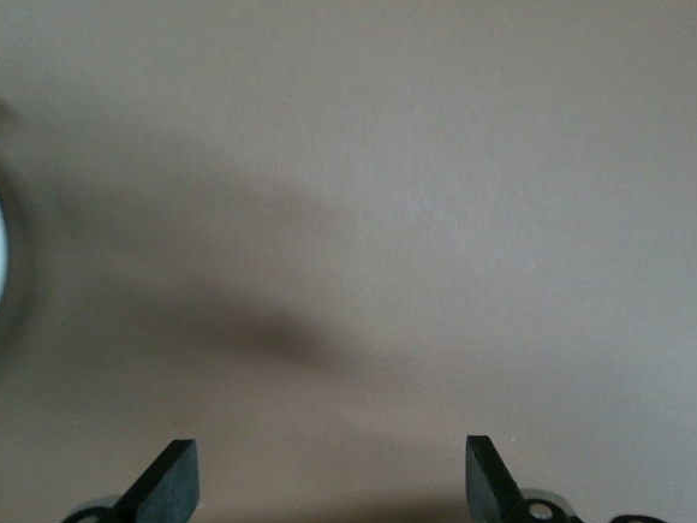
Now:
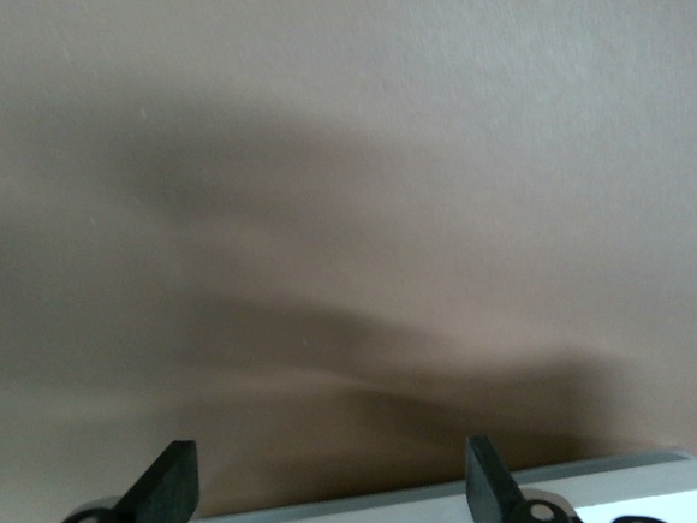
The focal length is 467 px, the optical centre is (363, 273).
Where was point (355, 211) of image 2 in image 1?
out of view
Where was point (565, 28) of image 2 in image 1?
hidden
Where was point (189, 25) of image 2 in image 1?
[248, 457]
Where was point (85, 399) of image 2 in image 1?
out of view
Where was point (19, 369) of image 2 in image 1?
out of view
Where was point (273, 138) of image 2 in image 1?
out of view
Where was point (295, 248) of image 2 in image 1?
out of view
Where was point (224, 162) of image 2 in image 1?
out of view
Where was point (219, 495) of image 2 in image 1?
out of view
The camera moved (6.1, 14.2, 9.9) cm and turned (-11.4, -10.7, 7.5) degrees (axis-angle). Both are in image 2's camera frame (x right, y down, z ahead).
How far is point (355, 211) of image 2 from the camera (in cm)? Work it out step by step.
Match in image 1: out of view, so can't triangulate
Estimated depth ~ 19.6 cm
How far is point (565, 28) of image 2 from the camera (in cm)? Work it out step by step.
Match in image 1: hidden, so can't triangulate
Estimated depth ~ 17.0 cm
